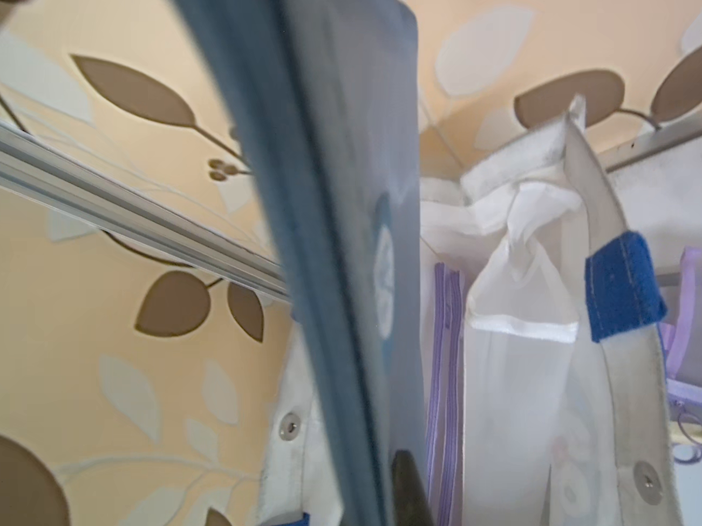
How far away from the viewer does pixel <39, 430> sit? Reply in plain English.
It's 30.7 centimeters away.
depth of pixel <595, 473>
Reply in plain English.
I'd say 15.2 centimeters.
camera to pixel <688, 234> distance pls
Reply in plain English.
About 30.8 centimeters.
